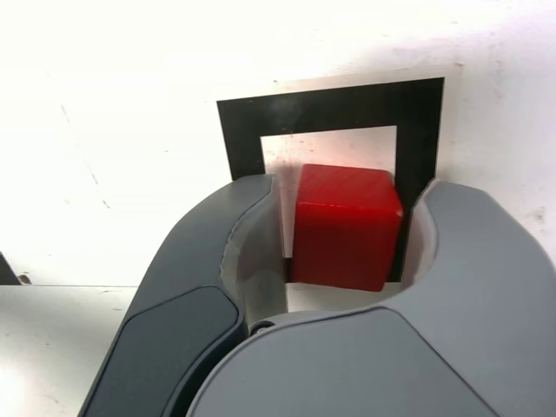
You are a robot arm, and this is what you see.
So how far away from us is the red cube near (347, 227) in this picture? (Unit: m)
0.128
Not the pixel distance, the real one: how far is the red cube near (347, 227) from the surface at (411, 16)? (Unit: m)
0.085
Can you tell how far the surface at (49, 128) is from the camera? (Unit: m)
0.175
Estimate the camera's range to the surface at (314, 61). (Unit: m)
0.141
